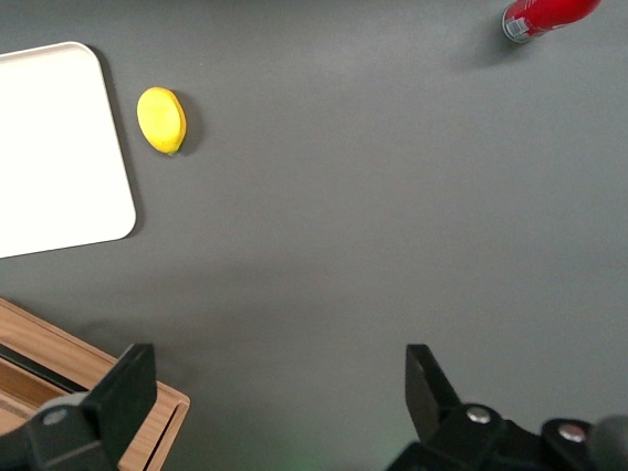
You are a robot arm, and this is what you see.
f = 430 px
If the yellow lemon at (x=160, y=114) slid sideways at a constant speed, which way, left or right, would get it out of the photo sooner?
Answer:
left
If the picture stays fixed, which way must the frame move to put the red bottle at (x=564, y=0) in the centre, left or right?
Answer:
right
Suppose a robot must pull the red bottle at (x=564, y=0), not push it, so it ends up further off-centre in the image. Which side of the red bottle at (x=564, y=0) should the gripper hold, left or right?
Answer:
right
